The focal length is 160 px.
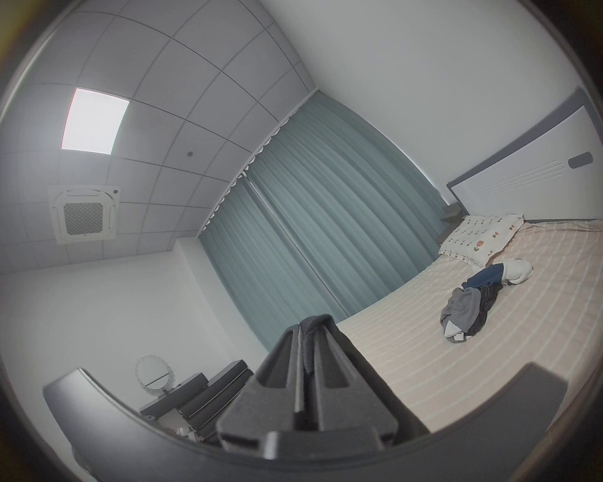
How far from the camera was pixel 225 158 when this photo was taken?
2019 millimetres

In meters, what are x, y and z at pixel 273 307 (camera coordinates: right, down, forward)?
(-0.410, 1.007, 2.355)

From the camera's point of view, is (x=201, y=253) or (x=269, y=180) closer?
(x=269, y=180)

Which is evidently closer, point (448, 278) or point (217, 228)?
point (448, 278)

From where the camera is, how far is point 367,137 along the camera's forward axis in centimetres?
165.3

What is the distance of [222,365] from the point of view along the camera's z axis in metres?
2.087

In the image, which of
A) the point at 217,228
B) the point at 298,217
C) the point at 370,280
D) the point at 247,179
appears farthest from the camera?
the point at 217,228

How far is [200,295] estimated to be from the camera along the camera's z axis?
2.399m

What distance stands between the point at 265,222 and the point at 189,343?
2267mm

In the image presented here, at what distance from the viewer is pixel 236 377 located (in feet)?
6.132

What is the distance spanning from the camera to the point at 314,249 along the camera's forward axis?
2029 mm

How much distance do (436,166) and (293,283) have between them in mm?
2104

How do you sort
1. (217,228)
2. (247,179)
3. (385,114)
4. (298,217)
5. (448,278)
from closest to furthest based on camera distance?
(448,278)
(385,114)
(298,217)
(247,179)
(217,228)

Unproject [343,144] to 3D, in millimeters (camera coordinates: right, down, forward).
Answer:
(517, -1181, 1777)

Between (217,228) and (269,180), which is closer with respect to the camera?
(269,180)

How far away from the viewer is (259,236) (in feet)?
7.733

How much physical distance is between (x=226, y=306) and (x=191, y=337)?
0.795m

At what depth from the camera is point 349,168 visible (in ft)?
5.833

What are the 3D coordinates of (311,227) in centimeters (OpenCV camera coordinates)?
(13.7, -17.4, 202.2)

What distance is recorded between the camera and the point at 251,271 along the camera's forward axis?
2470 millimetres

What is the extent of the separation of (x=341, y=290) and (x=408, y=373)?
1433 millimetres

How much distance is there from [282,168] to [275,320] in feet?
7.364

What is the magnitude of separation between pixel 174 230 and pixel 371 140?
3.304 meters
